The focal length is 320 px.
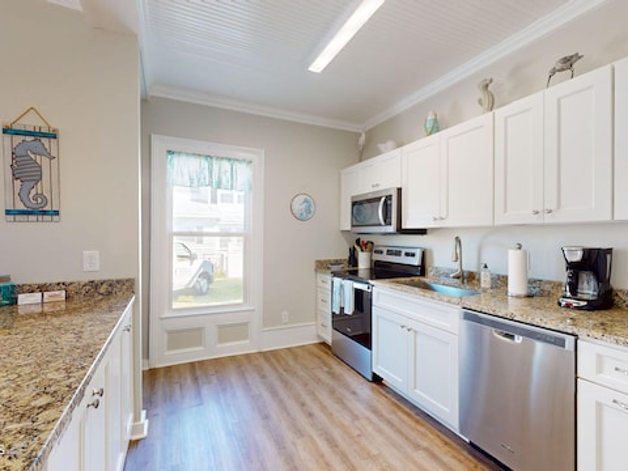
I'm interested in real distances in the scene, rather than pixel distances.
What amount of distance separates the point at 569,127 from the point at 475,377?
1499 millimetres

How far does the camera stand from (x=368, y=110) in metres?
3.67

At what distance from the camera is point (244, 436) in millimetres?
2141

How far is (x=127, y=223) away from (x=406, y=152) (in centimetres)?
230

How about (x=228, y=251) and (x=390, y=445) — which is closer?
(x=390, y=445)

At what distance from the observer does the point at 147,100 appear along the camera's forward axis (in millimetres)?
3204

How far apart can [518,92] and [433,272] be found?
63.9 inches

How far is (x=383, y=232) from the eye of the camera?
10.4 ft

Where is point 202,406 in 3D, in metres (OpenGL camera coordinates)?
(-0.86, -1.32, -2.51)

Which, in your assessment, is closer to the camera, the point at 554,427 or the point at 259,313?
the point at 554,427

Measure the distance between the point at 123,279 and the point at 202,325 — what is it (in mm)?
1499

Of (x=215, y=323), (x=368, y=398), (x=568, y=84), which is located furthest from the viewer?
(x=215, y=323)

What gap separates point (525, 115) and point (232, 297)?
3115 millimetres

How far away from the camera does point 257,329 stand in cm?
363

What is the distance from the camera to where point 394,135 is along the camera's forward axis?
3592 millimetres

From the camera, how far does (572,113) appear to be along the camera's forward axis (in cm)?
171

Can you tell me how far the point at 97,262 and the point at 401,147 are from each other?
2768 mm

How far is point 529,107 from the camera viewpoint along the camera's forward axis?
192 cm

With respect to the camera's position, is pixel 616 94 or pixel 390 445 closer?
pixel 616 94

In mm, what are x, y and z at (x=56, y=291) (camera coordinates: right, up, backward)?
(-1490, -323, -1909)

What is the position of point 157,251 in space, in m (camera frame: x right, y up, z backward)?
(-1.55, -0.16, -3.24)

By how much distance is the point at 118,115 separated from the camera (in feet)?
6.64

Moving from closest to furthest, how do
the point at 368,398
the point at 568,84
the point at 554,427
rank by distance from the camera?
the point at 554,427
the point at 568,84
the point at 368,398
